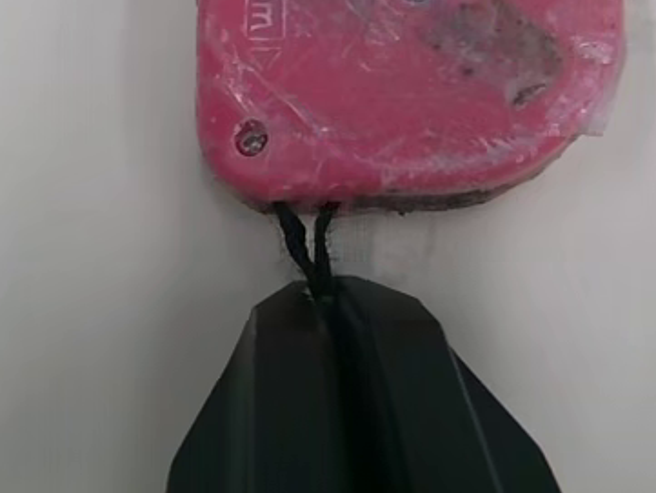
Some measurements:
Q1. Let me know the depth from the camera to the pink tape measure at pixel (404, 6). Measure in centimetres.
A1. around 10.2 centimetres

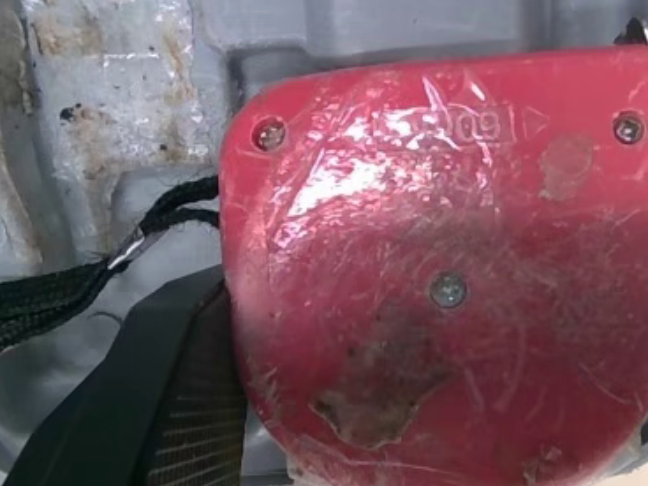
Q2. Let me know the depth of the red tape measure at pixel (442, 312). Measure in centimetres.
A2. around 8.5 centimetres

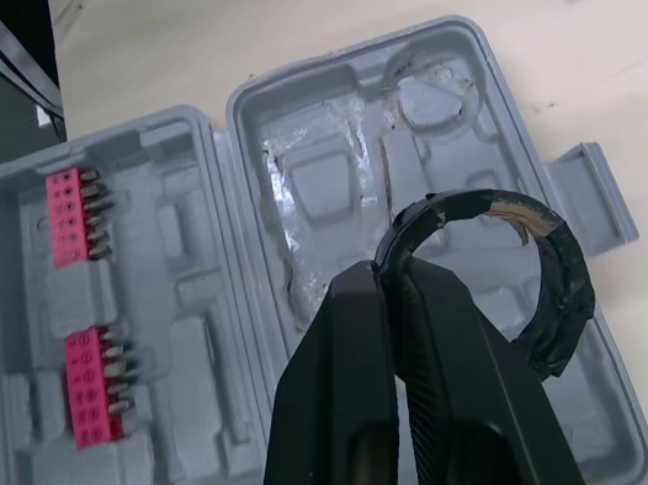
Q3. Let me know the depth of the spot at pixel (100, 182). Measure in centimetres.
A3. around 23.7 centimetres

